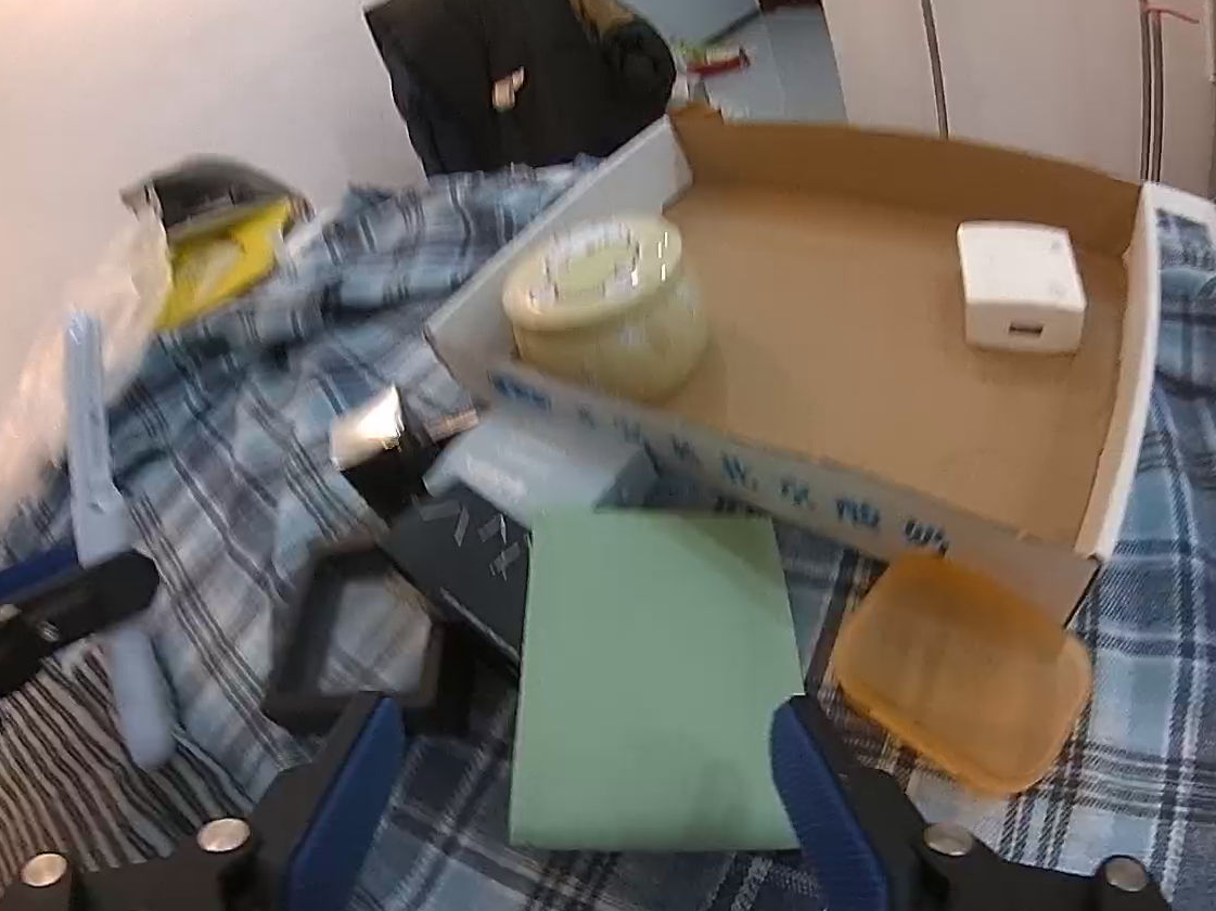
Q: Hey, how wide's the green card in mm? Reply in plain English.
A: That'd be about 68 mm.
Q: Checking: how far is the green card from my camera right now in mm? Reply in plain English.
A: It's about 155 mm away.
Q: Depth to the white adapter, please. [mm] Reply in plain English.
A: Roughly 181 mm from the viewpoint.
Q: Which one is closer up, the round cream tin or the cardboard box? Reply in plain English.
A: The cardboard box is nearer.
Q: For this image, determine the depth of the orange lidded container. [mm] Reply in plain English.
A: Roughly 131 mm from the viewpoint.
